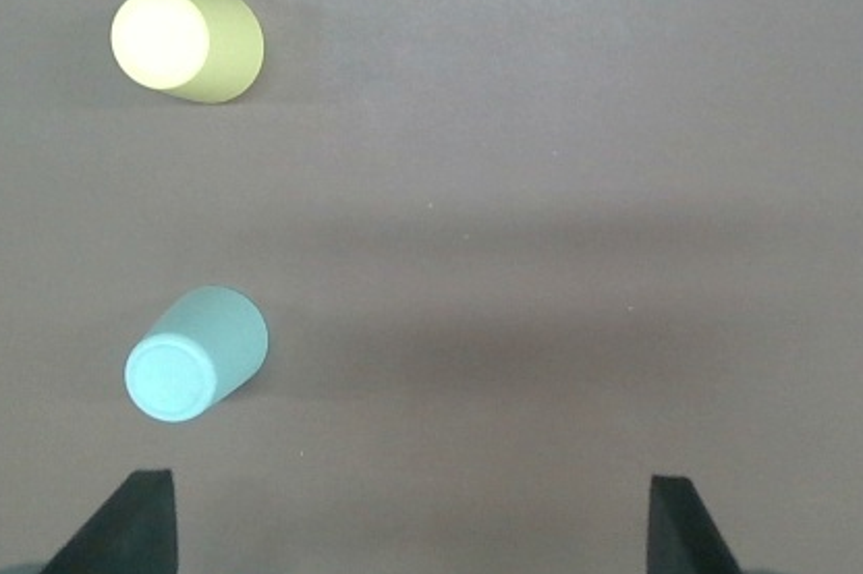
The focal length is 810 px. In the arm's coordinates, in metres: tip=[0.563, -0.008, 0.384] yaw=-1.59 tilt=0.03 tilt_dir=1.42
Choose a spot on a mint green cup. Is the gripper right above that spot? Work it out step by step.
Mint green cup: pixel (198, 353)
Going straight down, the gripper lands at: (471, 225)
Offset right in the image: about -0.163 m
Offset up in the image: about -0.064 m
Image right, in the arm's axes = (cos(yaw), sin(yaw)) = (cos(-1.59), sin(-1.59)) = (-0.019, -1.000)
Image up, in the arm's axes = (-sin(yaw), cos(yaw)) = (1.000, -0.019)
Move = offset right * image right + offset up * image up = -0.163 * (-0.019, -1.000) + (-0.064) * (1.000, -0.019) = (-0.061, 0.164) m
New position = tip + move = (0.563, -0.008) + (-0.061, 0.164) = (0.502, 0.156) m
Length of the move = sqrt((-0.061)^2 + 0.164^2) = 0.175 m
Lined up (within 0.02 m)? 0.175 >= 0.02, so no
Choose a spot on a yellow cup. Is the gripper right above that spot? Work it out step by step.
Yellow cup: pixel (189, 44)
Going straight down, the gripper lands at: (471, 225)
Offset right in the image: about -0.154 m
Offset up in the image: about 0.118 m
Image right, in the arm's axes = (cos(yaw), sin(yaw)) = (cos(-1.59), sin(-1.59)) = (-0.019, -1.000)
Image up, in the arm's axes = (-sin(yaw), cos(yaw)) = (1.000, -0.019)
Move = offset right * image right + offset up * image up = -0.154 * (-0.019, -1.000) + 0.118 * (1.000, -0.019) = (0.121, 0.152) m
New position = tip + move = (0.563, -0.008) + (0.121, 0.152) = (0.684, 0.144) m
Length of the move = sqrt(0.121^2 + 0.152^2) = 0.194 m
Lined up (within 0.02 m)? 0.194 >= 0.02, so no
